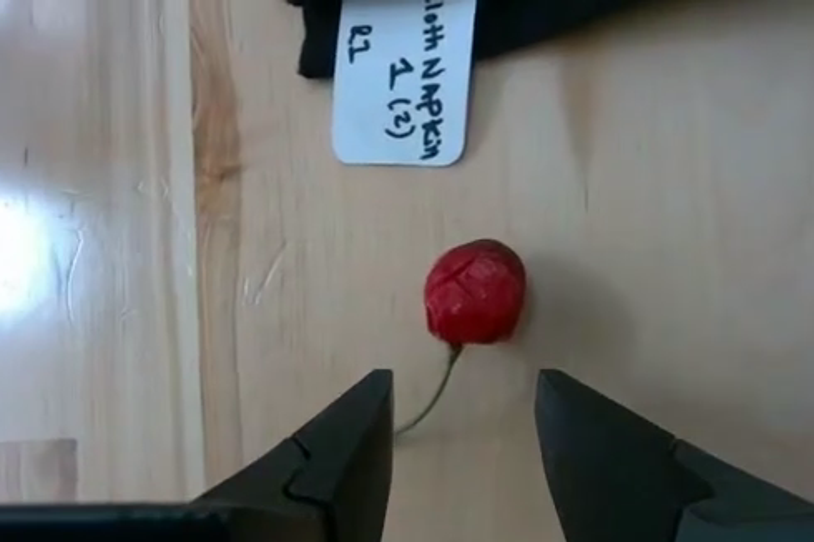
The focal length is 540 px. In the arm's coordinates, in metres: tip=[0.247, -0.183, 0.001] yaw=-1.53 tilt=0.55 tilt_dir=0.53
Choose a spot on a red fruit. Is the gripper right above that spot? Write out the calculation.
Red fruit: pixel (475, 281)
Where the gripper would land: (489, 394)
Gap right in the picture ≈ 0.001 m
Gap up in the picture ≈ 0.024 m
Picture right, in the arm's axes = (cos(yaw), sin(yaw)) = (cos(-1.53), sin(-1.53)) = (0.041, -0.999)
Picture up, in the arm's axes = (-sin(yaw), cos(yaw)) = (0.999, 0.041)
Move = gap right × picture right + gap up × picture up = 0.001 × (0.041, -0.999) + 0.024 × (0.999, 0.041) = (0.024, 0.000) m
New position = tip + move = (0.247, -0.183) + (0.024, 0.000) = (0.271, -0.183) m
Distance to move = √(0.024² + 0.000²) = 0.024 m
Lined up (within 0.02 m)? 0.024 ≥ 0.02, so no
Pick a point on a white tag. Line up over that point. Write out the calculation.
White tag: pixel (406, 39)
Where the gripper would land: (489, 394)
Gap right in the picture ≈ -0.017 m
Gap up in the picture ≈ 0.088 m
Picture right, in the arm's axes = (cos(yaw), sin(yaw)) = (cos(-1.53), sin(-1.53)) = (0.041, -0.999)
Picture up, in the arm's axes = (-sin(yaw), cos(yaw)) = (0.999, 0.041)
Move = gap right × picture right + gap up × picture up = -0.017 × (0.041, -0.999) + 0.088 × (0.999, 0.041) = (0.087, 0.021) m
New position = tip + move = (0.247, -0.183) + (0.087, 0.021) = (0.334, -0.162) m
Distance to move = √(0.087² + 0.021²) = 0.089 m
Lined up before moving (within 0.02 m)? 0.089 ≥ 0.02, so no
